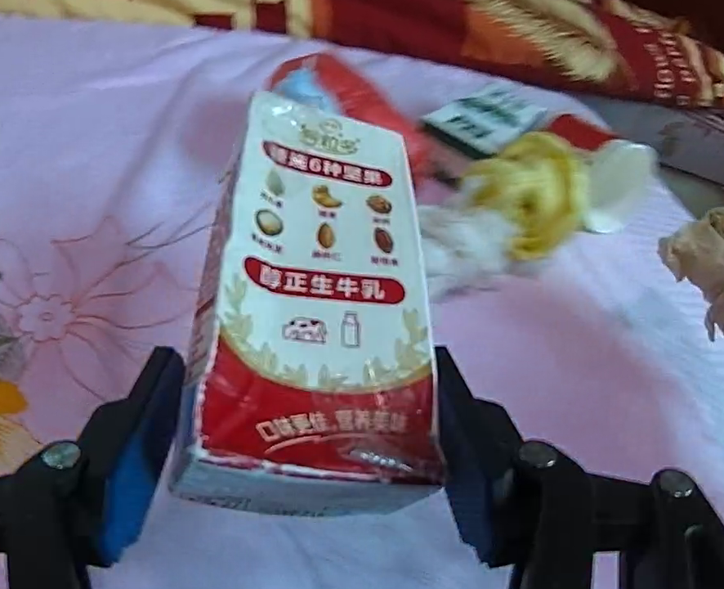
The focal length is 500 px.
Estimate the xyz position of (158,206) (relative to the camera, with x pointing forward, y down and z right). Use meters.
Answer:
(0.232, -0.043, -0.101)

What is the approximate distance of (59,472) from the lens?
0.218ft

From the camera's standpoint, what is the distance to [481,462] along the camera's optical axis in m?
0.08

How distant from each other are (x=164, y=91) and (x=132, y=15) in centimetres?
18.9

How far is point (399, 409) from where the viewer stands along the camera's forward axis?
0.10 metres

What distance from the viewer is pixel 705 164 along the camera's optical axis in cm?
75.9

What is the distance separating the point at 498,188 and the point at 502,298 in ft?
0.18

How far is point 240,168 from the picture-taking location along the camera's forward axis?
0.382 ft

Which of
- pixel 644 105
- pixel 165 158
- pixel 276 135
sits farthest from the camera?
pixel 644 105

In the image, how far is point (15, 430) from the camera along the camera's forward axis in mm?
135

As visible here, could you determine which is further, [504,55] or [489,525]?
[504,55]

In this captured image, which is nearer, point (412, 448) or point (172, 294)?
point (412, 448)

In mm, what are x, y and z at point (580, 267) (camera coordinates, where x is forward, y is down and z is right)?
(292, -13, 137)

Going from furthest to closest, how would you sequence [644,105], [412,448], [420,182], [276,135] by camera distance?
[644,105] > [420,182] > [276,135] > [412,448]

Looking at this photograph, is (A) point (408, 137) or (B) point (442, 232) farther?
(A) point (408, 137)

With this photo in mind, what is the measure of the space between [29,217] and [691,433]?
353 mm

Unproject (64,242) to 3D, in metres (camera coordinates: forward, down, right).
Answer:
(0.197, -0.021, -0.134)

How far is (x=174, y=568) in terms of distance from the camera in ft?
0.41

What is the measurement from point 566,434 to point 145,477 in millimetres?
176

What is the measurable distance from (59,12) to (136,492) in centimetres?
51.2

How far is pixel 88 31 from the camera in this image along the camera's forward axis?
1.186ft

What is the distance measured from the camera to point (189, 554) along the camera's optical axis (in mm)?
131

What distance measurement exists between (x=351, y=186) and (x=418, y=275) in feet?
0.10
